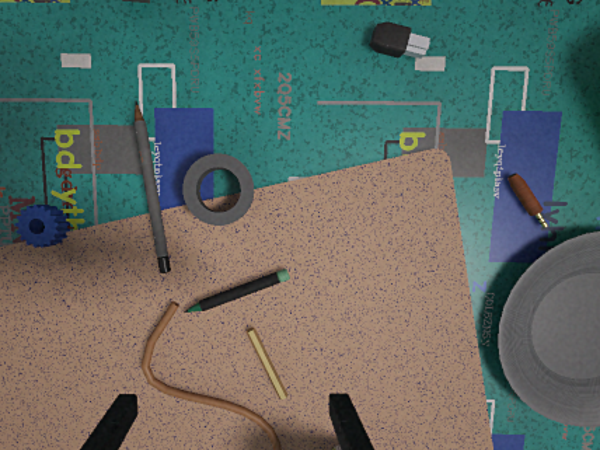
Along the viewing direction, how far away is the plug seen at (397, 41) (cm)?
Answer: The scene depth at the plug seen at (397, 41) is 27.4 centimetres.
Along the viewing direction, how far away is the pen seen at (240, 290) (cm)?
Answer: The scene depth at the pen seen at (240, 290) is 26.9 centimetres.
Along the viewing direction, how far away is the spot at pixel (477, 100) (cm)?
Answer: The scene depth at the spot at pixel (477, 100) is 29.8 centimetres.
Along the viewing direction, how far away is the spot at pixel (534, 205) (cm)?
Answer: The scene depth at the spot at pixel (534, 205) is 29.8 centimetres.
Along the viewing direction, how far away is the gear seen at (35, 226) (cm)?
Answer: The scene depth at the gear seen at (35, 226) is 24.6 centimetres.
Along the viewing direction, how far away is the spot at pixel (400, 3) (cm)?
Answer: The scene depth at the spot at pixel (400, 3) is 28.7 centimetres.
